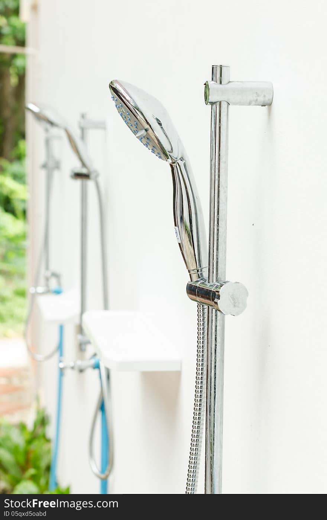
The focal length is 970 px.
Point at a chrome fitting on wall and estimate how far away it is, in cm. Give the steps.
Location: (239, 93)
Endpoints: (204, 92), (273, 93)
Size in pixels = √((273 − 204)² + (93 − 92)²) = 69 px
Actual size ≈ 7.7 cm
Depth = focal length × actual size ÷ size in pixels = 970 × 7.7 ÷ 69 = 108.2 cm
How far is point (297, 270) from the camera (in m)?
1.068
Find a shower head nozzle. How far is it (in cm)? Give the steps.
Location: (174, 154)
Endpoints: (126, 82), (204, 274)
Size in pixels = √((204 − 126)² + (274 − 82)²) = 207 px
Actual size ≈ 24.6 cm
Depth = focal length × actual size ÷ size in pixels = 970 × 24.6 ÷ 207 = 115.3 cm
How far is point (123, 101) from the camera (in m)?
1.139
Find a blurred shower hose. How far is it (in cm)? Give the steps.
Location: (34, 285)
Endpoints: (34, 359), (51, 172)
Size in pixels = √((51 − 34)² + (359 − 172)²) = 188 px
Actual size ≈ 50.4 cm
Depth = focal length × actual size ÷ size in pixels = 970 × 50.4 ÷ 188 = 260.0 cm
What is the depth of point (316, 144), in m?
1.034
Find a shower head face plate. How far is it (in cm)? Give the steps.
Location: (146, 120)
Endpoints: (113, 80), (178, 159)
Size in pixels = √((178 − 113)² + (159 − 80)²) = 102 px
Actual size ≈ 11.9 cm
Depth = focal length × actual size ÷ size in pixels = 970 × 11.9 ÷ 102 = 113.2 cm
